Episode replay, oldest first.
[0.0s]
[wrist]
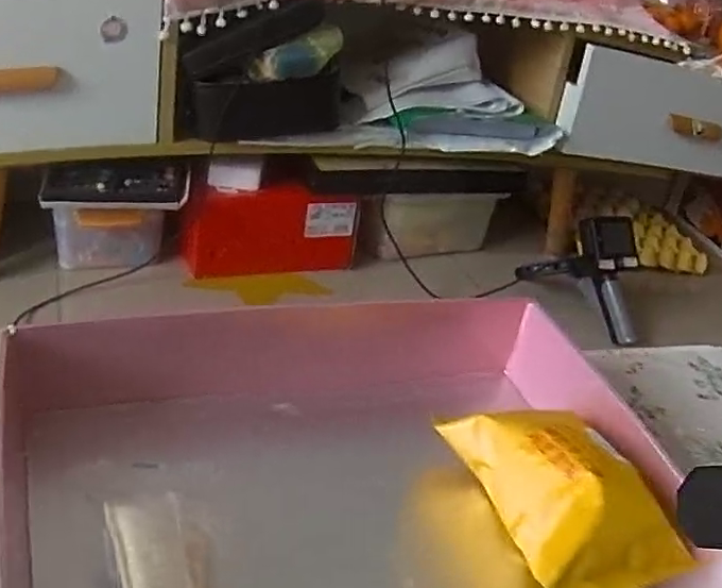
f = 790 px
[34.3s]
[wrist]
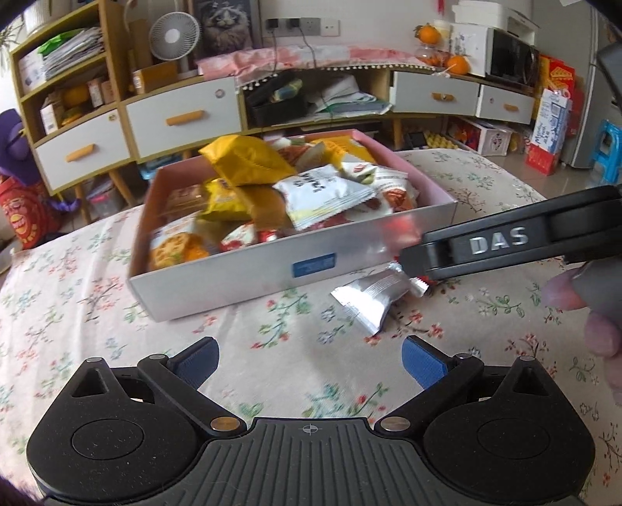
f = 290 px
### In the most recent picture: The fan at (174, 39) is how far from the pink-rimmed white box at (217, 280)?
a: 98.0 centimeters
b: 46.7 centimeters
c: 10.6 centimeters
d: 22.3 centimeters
a

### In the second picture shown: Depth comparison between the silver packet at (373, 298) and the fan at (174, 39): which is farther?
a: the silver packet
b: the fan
b

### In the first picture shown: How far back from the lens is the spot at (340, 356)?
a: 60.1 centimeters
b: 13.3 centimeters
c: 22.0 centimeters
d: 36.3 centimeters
d

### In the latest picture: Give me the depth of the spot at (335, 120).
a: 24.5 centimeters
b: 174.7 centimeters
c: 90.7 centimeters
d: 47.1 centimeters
c

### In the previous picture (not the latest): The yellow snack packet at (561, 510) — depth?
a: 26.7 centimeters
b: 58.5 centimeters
a

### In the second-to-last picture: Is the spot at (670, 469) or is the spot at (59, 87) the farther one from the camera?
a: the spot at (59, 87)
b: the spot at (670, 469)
a

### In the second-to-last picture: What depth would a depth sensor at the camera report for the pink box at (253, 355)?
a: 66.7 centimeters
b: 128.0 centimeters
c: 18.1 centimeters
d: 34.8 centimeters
d

